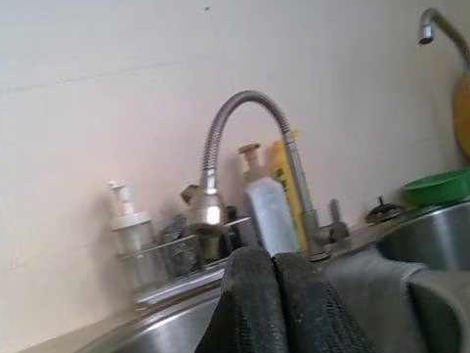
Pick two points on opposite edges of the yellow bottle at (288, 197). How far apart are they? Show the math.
Actual size ≈ 18.4 cm
Endpoints: (273, 143), (304, 251)
Size in pixels = √((304 − 273)² + (251 − 143)²) = 112 px
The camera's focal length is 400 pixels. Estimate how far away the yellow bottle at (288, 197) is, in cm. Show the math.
Depth = focal length × actual size ÷ size in pixels = 400 × 18.4 ÷ 112 = 65.7 cm
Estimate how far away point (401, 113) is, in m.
0.82
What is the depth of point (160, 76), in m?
0.61
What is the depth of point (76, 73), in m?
0.57
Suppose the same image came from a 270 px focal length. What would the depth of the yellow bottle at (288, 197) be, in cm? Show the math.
Depth = focal length × actual size ÷ size in pixels = 270 × 18.4 ÷ 112 = 44.4 cm
